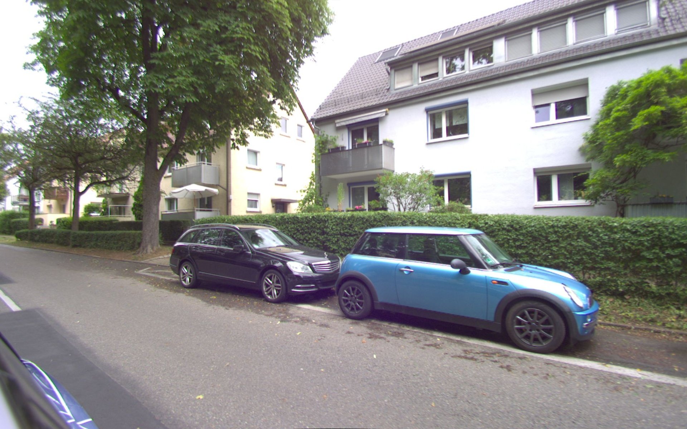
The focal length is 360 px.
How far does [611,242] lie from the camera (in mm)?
5932

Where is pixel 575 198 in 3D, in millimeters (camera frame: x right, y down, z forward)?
(8404, -518, 12649)

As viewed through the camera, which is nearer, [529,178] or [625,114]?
[625,114]

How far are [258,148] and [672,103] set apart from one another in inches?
839

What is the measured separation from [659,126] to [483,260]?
8.74 meters

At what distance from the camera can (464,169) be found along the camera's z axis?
14.4m

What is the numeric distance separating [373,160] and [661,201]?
384 inches

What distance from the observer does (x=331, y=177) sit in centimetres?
1729

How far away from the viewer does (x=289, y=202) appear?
85.1ft

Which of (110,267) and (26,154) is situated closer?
(110,267)

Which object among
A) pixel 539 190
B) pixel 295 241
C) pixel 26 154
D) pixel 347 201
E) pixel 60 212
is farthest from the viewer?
pixel 60 212

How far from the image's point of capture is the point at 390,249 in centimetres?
628

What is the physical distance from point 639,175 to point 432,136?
732cm

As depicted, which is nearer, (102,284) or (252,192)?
(102,284)

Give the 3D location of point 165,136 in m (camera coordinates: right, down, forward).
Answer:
(-6.93, -3.03, 14.37)

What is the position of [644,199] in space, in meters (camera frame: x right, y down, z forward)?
(9.63, -0.43, 11.24)

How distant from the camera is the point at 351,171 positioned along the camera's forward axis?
16.2 metres

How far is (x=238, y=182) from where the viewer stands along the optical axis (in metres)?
23.4

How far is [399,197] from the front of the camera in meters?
13.0

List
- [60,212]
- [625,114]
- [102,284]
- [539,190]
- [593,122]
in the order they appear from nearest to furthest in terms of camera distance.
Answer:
[102,284]
[625,114]
[593,122]
[539,190]
[60,212]

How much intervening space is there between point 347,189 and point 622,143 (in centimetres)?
1075

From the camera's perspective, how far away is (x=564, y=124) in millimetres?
12511

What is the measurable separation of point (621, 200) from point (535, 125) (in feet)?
13.2
